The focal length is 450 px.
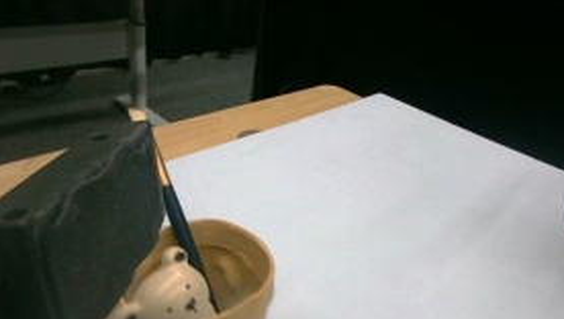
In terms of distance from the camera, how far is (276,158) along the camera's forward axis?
477 mm

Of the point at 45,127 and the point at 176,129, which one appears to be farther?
the point at 45,127

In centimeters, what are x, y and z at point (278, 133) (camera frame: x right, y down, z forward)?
(-0.2, -3.0, 53.0)

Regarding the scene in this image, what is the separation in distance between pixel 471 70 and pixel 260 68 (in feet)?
2.45

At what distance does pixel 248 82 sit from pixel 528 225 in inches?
84.56

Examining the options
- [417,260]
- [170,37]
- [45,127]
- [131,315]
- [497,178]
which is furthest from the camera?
[170,37]

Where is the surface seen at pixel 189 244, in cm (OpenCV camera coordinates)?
(-4.1, 3.8, 20.4)

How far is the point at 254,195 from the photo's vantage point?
414 millimetres

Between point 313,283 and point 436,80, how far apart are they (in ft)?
3.13

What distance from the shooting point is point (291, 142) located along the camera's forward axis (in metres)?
0.52

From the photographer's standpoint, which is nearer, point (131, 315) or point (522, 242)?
point (131, 315)

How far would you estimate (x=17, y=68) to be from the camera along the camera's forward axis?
1.64 metres

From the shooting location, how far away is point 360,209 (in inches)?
16.32

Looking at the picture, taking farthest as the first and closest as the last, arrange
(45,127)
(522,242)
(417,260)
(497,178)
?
(45,127)
(497,178)
(522,242)
(417,260)

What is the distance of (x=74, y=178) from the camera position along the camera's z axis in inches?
2.76

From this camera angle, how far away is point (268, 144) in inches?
19.90

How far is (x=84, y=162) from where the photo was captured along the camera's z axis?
7.6 centimetres

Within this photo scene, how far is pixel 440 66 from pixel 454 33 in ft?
0.30

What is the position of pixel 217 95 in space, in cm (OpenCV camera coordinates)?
(-31.1, -31.9, 225.1)

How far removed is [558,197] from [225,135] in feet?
1.30

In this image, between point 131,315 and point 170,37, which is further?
point 170,37

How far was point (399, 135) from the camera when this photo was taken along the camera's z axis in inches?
22.51

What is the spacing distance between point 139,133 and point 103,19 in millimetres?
2081
